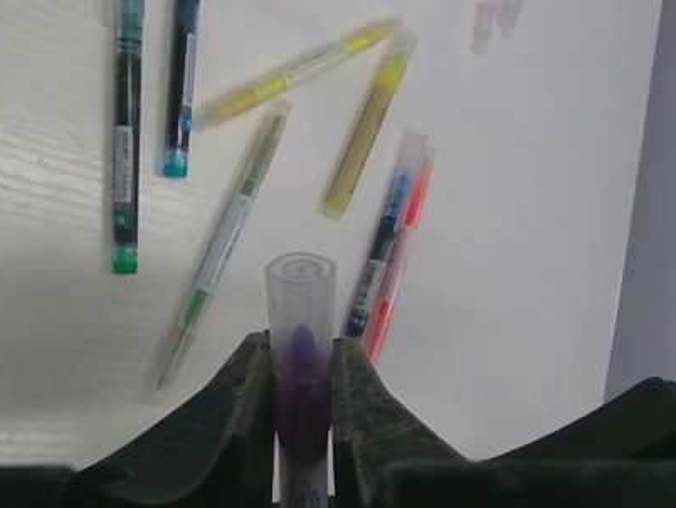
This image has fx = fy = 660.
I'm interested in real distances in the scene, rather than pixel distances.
Estimate the distance that separates the spot at (x=560, y=207) and the spot at (x=73, y=101). 42.0 cm
The spot at (x=564, y=125) or the spot at (x=486, y=64): which one is nearer the camera? The spot at (x=486, y=64)
Is the spot at (x=560, y=207) nearer the camera than the spot at (x=426, y=333), or is it the reverse? The spot at (x=426, y=333)
Say which is nearer to the lens: the spot at (x=464, y=229) or the spot at (x=73, y=101). The spot at (x=73, y=101)
distance from the spot at (x=464, y=229) to the spot at (x=426, y=333)? 7.8 cm
What's the distance to the spot at (x=377, y=207) from the camera position? 38.0 cm
